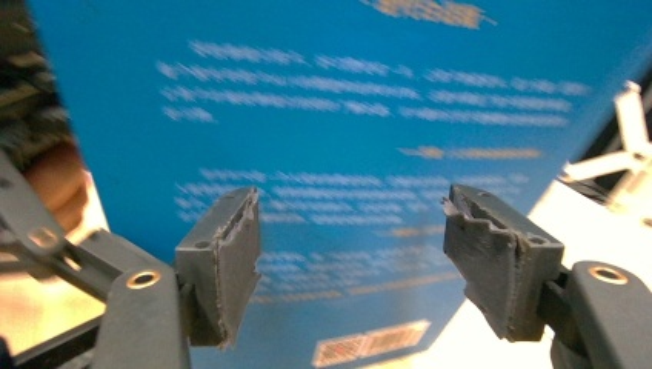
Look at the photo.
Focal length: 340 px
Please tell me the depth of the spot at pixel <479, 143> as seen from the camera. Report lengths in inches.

4.9

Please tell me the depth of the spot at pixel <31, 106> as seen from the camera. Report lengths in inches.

4.8

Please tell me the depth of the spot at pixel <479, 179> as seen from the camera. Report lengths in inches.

5.3

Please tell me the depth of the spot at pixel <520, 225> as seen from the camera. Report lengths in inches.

2.9

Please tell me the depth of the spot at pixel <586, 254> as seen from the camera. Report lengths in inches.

13.1

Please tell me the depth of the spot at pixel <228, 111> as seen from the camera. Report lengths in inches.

3.7

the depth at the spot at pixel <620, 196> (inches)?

11.8

